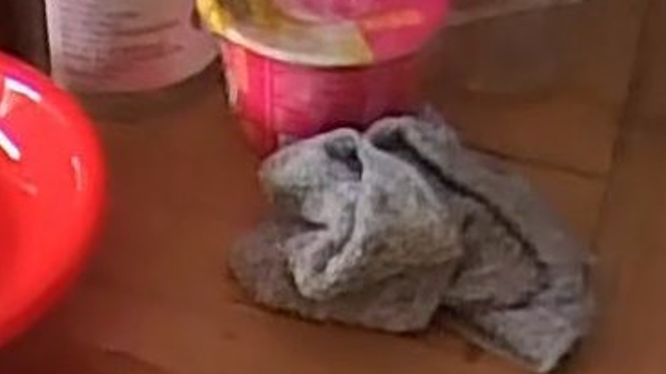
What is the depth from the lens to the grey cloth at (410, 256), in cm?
52.7
